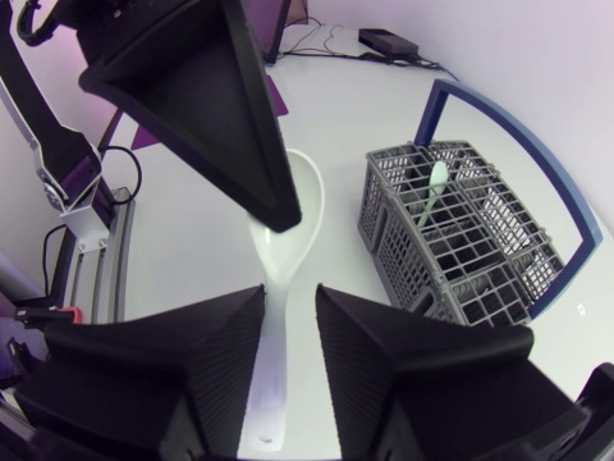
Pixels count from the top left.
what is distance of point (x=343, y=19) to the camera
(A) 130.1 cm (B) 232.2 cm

A

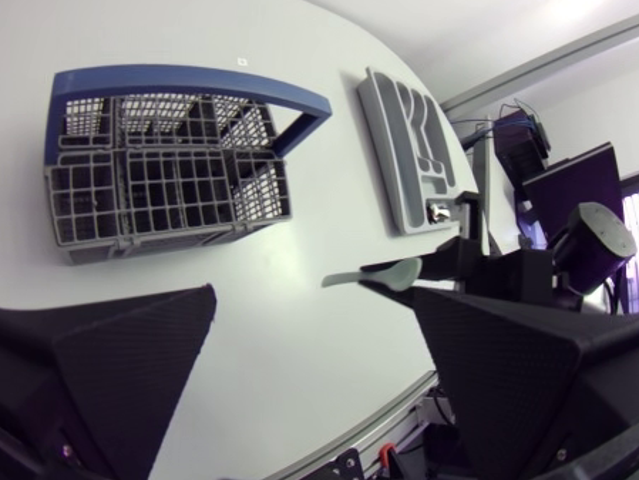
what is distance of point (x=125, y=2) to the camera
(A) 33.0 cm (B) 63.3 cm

A

